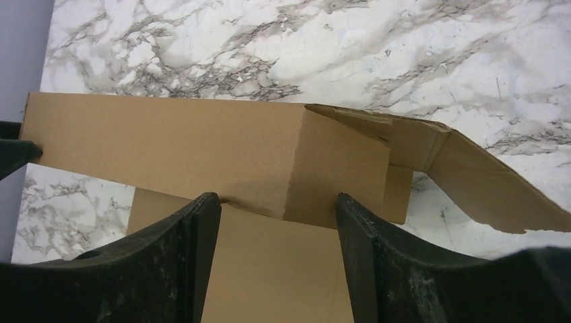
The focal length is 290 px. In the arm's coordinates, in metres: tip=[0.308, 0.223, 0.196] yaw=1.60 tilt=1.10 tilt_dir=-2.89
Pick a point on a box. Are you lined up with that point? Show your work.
Box: at (274, 154)
Spot straight below the gripper: (277, 200)
Offset right in the picture: about 0.003 m
Offset up in the picture: about 0.022 m
Picture right, in the arm's axes = (cos(yaw), sin(yaw)) = (cos(1.60), sin(1.60)) = (-0.029, 1.000)
Picture up, in the arm's axes = (-sin(yaw), cos(yaw)) = (-1.000, -0.029)
Move = offset right * picture right + offset up * picture up = 0.003 * (-0.029, 1.000) + 0.022 * (-1.000, -0.029) = (-0.022, 0.002) m
Goal = tip + move = (0.308, 0.223) + (-0.022, 0.002) = (0.286, 0.225) m
Length of the move = sqrt((-0.022)^2 + 0.002^2) = 0.022 m
Lined up (within 0.02 m)? 0.022 >= 0.02, so no
